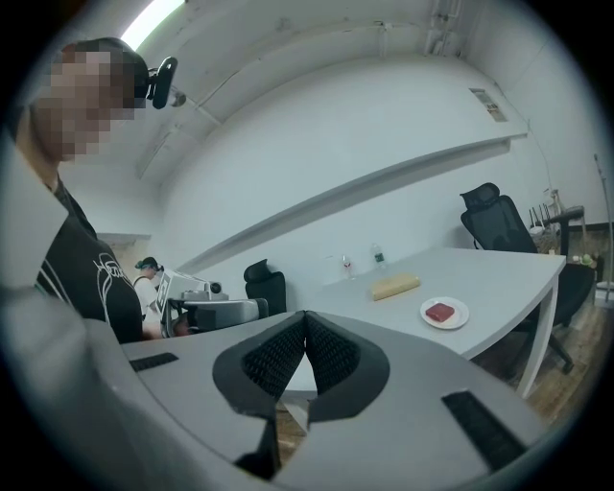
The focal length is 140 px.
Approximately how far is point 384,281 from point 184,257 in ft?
7.224

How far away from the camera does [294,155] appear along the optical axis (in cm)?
115.5

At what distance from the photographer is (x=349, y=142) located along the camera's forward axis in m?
1.028

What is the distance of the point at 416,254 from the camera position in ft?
3.268

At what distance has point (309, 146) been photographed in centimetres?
111.9

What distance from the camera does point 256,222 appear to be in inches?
49.34

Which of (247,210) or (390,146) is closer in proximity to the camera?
(390,146)

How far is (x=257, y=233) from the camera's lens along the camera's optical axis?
4.629 feet

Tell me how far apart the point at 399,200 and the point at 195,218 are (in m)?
2.182

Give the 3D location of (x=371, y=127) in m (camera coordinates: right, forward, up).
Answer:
(0.555, 0.975, 0.992)

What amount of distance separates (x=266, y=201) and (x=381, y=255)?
1063mm

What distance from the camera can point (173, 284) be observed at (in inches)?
5.79

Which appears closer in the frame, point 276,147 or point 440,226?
point 440,226

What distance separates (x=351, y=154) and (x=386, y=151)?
0.927 feet

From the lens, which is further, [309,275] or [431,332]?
[309,275]

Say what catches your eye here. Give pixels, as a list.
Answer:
- plate [459, 315]

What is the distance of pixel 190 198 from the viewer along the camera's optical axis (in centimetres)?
155.4

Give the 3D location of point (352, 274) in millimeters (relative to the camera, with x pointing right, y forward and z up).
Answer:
(390, 1180, -261)
